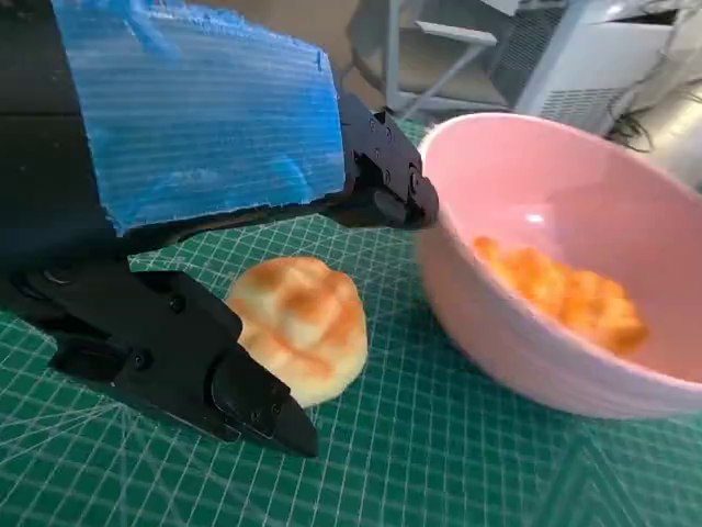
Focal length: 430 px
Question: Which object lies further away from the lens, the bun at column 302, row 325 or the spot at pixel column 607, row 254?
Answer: The spot at pixel column 607, row 254.

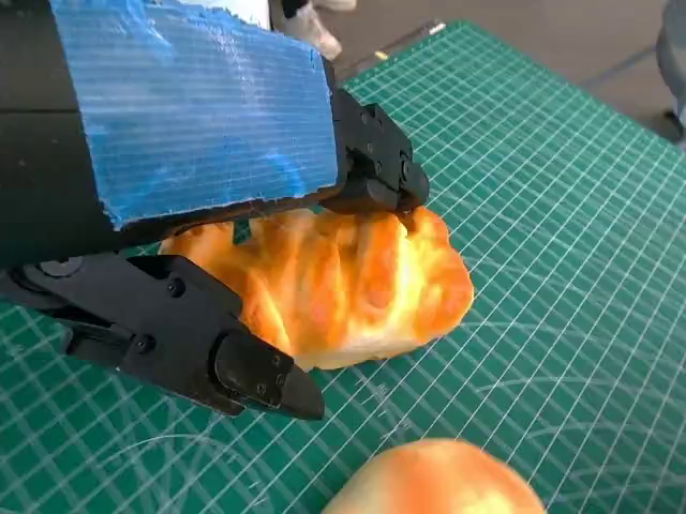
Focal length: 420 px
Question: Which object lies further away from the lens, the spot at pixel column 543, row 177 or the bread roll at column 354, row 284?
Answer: The spot at pixel column 543, row 177.

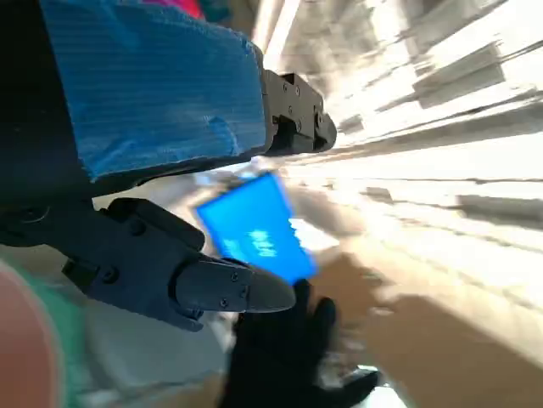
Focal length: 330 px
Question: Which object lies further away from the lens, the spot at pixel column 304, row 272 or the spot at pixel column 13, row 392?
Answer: The spot at pixel column 304, row 272.

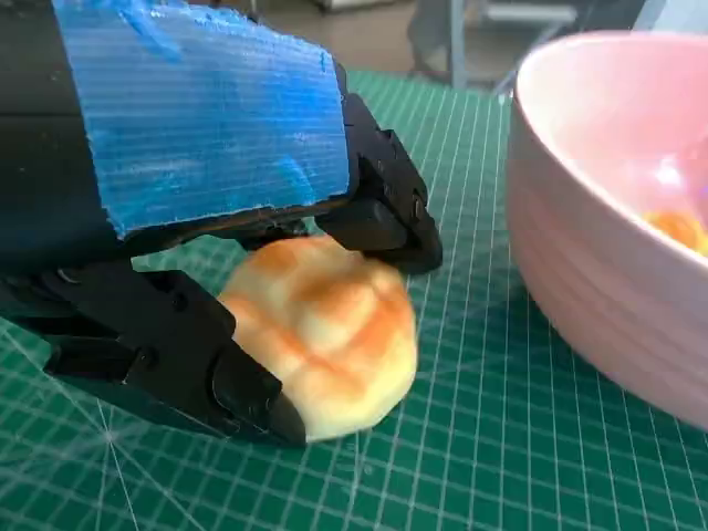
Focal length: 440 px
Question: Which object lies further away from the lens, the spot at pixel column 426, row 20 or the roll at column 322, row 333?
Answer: The spot at pixel column 426, row 20.

